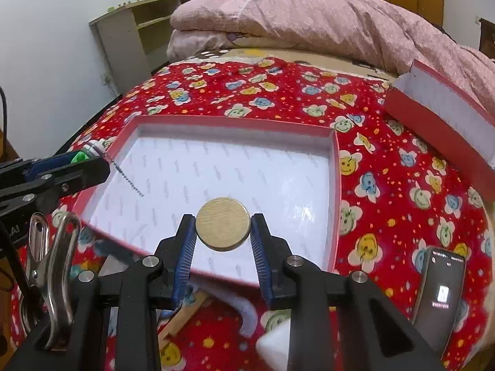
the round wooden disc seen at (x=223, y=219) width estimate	3 cm.
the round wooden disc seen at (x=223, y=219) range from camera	12 cm.
